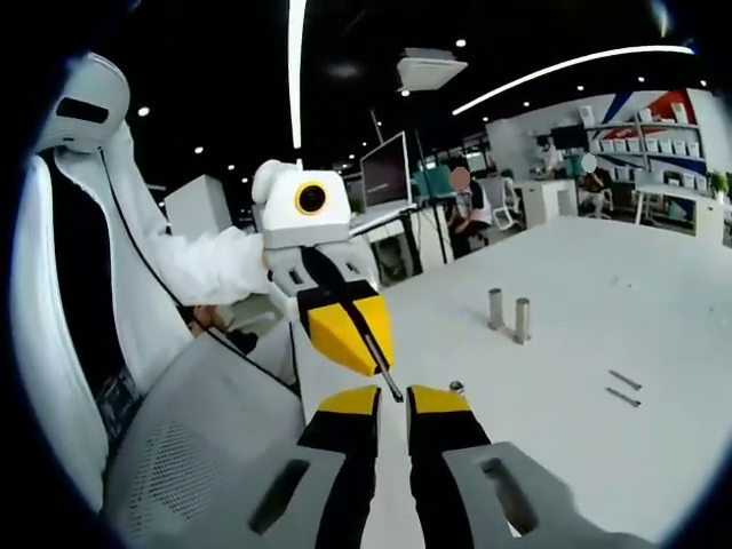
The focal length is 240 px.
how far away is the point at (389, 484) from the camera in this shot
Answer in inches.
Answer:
Looking through the camera, the point at (389, 484) is about 7 inches away.
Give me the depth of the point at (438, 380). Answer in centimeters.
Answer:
The estimated depth of the point at (438, 380) from the camera is 29 centimeters.
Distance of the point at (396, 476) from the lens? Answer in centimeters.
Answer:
The point at (396, 476) sits 17 centimeters from the camera.
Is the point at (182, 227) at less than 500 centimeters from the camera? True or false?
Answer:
true
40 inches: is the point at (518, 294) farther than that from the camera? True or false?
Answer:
false
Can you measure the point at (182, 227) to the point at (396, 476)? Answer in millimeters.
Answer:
In the real scene, the point at (182, 227) and the point at (396, 476) are separated by 4828 millimeters, point to point.
